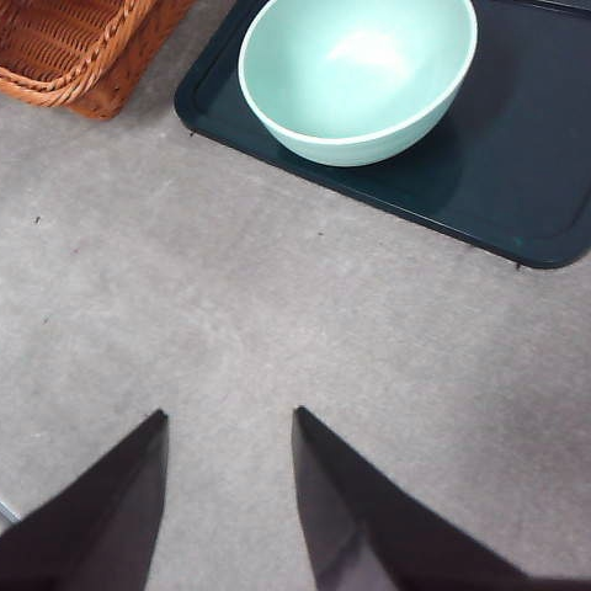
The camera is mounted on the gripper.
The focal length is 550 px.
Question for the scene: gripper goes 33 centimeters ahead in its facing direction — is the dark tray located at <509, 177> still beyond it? No.
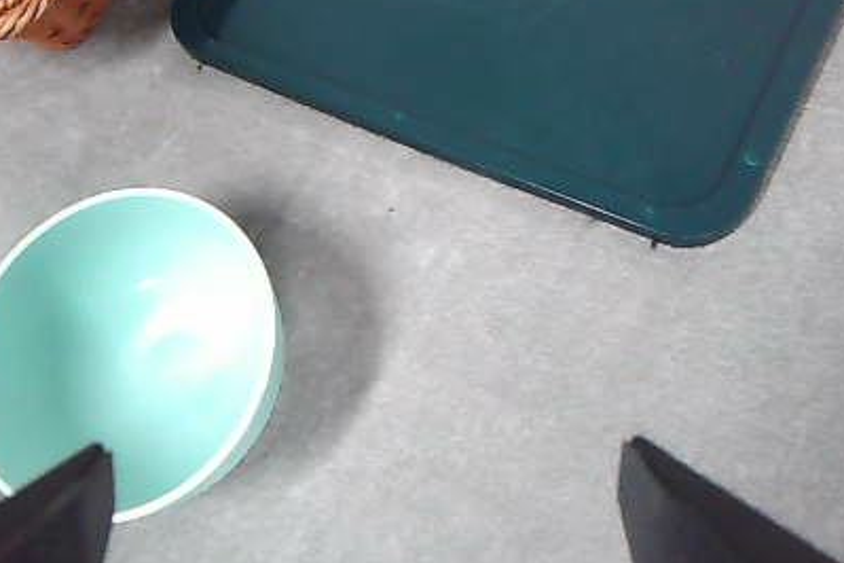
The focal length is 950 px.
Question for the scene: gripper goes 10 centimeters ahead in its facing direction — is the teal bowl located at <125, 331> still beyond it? Yes.
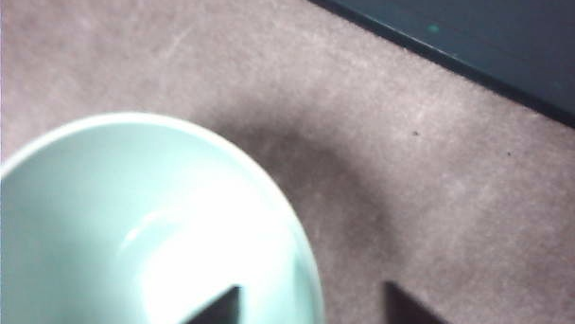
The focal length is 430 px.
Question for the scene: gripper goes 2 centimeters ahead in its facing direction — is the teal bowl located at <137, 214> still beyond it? Yes.
